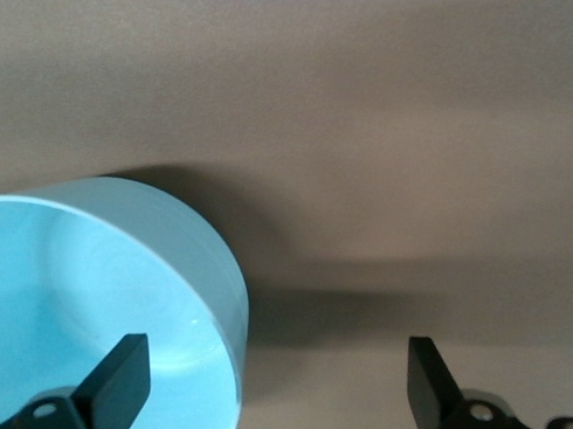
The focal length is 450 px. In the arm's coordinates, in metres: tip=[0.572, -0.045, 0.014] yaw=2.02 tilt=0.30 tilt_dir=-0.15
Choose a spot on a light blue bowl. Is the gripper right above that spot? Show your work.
Light blue bowl: pixel (54, 271)
Going straight down, the gripper lands at: (293, 316)
Gap right in the picture ≈ -0.103 m
Gap up in the picture ≈ 0.011 m
Picture right, in the arm's axes = (cos(yaw), sin(yaw)) = (cos(2.02), sin(2.02)) = (-0.434, 0.901)
Picture up, in the arm's axes = (-sin(yaw), cos(yaw)) = (-0.901, -0.434)
Move = gap right · picture right + gap up · picture up = -0.103 · (-0.434, 0.901) + 0.011 · (-0.901, -0.434) = (0.035, -0.098) m
Target = tip + move = (0.572, -0.045) + (0.035, -0.098) = (0.607, -0.143) m
Distance to move = √(0.035² + (-0.098)²) = 0.104 m
Lined up (within 0.02 m)? 0.104 ≥ 0.02, so no
